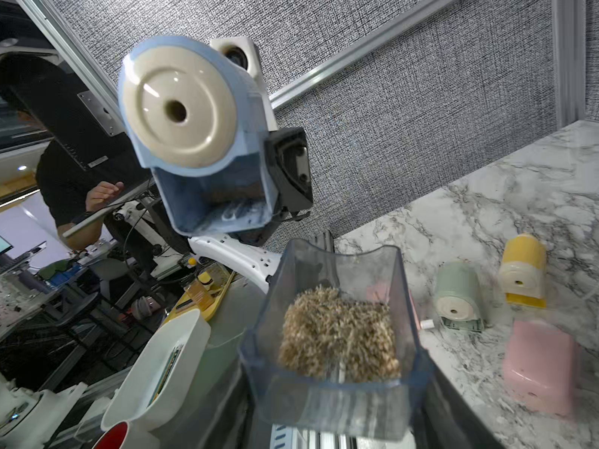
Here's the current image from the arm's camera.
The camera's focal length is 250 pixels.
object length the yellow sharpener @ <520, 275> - 4 in
